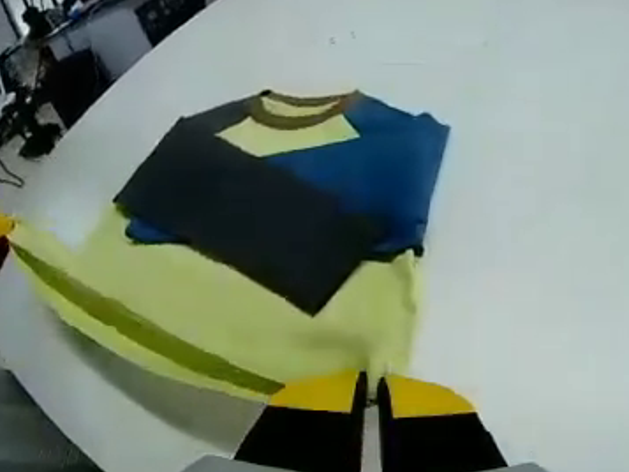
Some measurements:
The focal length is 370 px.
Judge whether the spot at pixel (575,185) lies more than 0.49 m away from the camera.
no
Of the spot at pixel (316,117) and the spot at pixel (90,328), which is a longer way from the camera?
Between the spot at pixel (316,117) and the spot at pixel (90,328), the more distant from the lens is the spot at pixel (316,117).
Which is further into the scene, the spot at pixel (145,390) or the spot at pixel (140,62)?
Of the spot at pixel (145,390) and the spot at pixel (140,62), the one farther from the camera is the spot at pixel (140,62).
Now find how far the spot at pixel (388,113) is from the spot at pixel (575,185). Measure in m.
From the spot at pixel (575,185) to the spot at pixel (388,113) it is 0.197 m.
